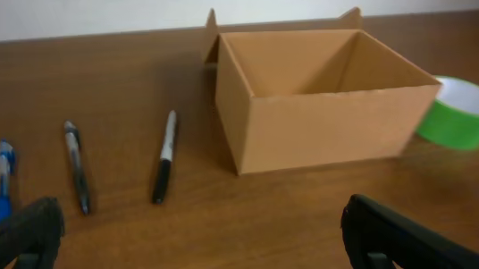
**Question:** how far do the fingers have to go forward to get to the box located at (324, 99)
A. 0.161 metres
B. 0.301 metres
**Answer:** A

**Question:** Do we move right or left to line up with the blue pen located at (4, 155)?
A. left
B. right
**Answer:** A

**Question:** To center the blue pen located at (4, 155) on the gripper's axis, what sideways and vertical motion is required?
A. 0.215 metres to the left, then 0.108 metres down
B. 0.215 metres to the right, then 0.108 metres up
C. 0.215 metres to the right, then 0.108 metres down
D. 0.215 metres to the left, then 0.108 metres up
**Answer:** A

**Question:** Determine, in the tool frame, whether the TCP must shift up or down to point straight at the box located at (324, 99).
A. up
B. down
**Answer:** B

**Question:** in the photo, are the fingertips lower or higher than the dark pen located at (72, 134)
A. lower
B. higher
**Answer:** A

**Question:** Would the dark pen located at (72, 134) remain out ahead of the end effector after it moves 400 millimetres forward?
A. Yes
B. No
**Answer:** B

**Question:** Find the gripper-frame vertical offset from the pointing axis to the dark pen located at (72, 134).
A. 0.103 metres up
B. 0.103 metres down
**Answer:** B

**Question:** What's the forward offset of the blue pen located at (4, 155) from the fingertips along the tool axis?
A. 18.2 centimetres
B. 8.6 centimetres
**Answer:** A

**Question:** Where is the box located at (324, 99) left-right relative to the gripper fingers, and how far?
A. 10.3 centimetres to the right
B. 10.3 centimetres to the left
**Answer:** A

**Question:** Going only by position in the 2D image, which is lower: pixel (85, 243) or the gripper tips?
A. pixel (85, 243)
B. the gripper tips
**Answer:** A

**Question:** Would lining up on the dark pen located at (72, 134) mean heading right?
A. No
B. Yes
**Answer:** A

